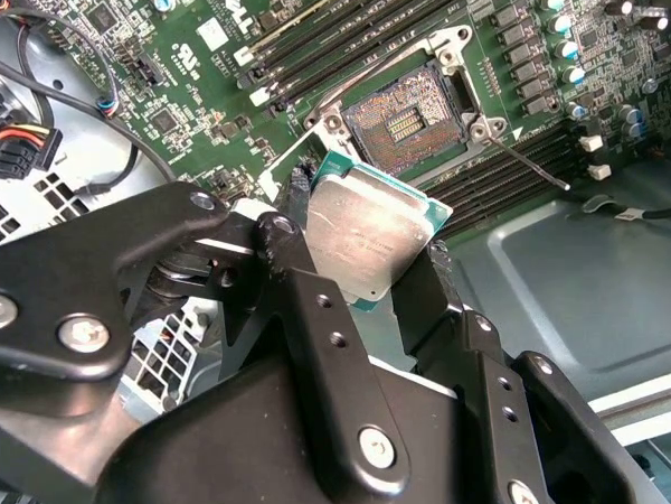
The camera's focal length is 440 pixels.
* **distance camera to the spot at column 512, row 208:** 28.7 centimeters
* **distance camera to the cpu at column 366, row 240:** 14.6 centimeters
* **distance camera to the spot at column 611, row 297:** 21.5 centimeters
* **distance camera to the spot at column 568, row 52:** 23.5 centimeters
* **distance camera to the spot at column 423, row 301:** 13.6 centimeters
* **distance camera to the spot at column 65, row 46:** 23.6 centimeters
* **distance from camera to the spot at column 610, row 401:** 16.5 centimeters
